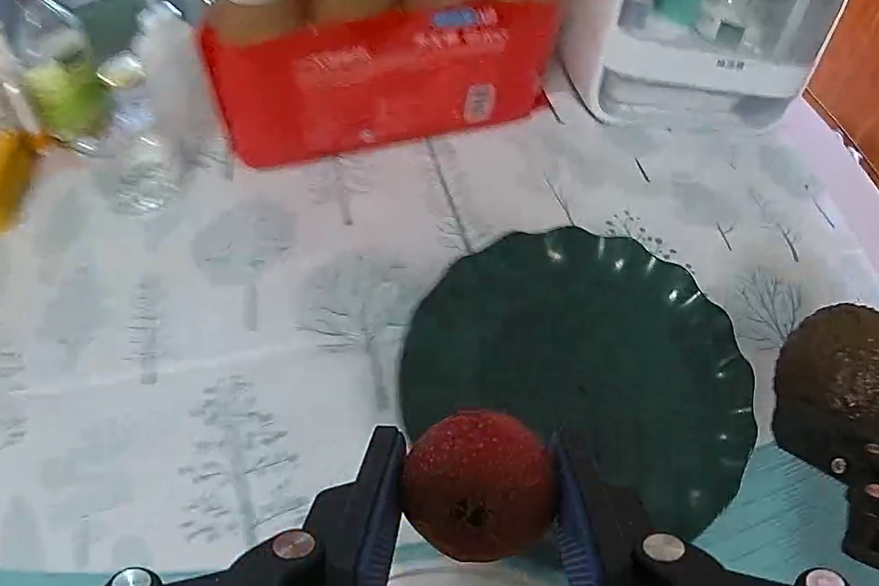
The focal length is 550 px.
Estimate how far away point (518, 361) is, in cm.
35.9
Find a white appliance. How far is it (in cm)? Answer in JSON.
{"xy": [701, 14], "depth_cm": 41.0}
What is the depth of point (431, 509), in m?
0.103
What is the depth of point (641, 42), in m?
0.405
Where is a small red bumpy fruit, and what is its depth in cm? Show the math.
Location: (479, 479)
Edge pixels: (419, 532), (540, 439)
Size in pixels = √((540 − 419)² + (532 − 439)²) = 153 px
Physical size ≈ 3.1 cm
Distance = focal length × physical size ÷ size in pixels = 550 × 3.1 ÷ 153 = 11.1 cm
